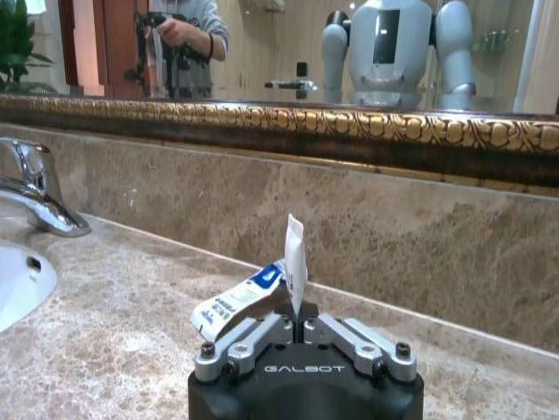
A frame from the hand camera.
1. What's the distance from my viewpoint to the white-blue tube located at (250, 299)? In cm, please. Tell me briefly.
Along the camera's viewing axis, the white-blue tube located at (250, 299) is 32.9 centimetres out.
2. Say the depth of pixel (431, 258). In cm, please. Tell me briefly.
The camera is separated from pixel (431, 258) by 33.7 centimetres.
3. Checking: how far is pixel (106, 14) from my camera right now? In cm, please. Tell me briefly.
The estimated depth of pixel (106, 14) from the camera is 214.8 centimetres.
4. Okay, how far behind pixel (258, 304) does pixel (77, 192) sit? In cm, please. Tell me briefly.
Compared with pixel (258, 304), pixel (77, 192) is farther from the lens by 25.8 centimetres.
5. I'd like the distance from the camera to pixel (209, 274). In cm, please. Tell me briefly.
The estimated depth of pixel (209, 274) from the camera is 41.6 centimetres.
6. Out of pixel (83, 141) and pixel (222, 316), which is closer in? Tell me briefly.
The nearer to the camera, of pixel (83, 141) and pixel (222, 316), is pixel (222, 316).
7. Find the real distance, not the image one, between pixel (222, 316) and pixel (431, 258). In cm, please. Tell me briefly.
distance from pixel (222, 316) to pixel (431, 258) is roughly 24.3 centimetres
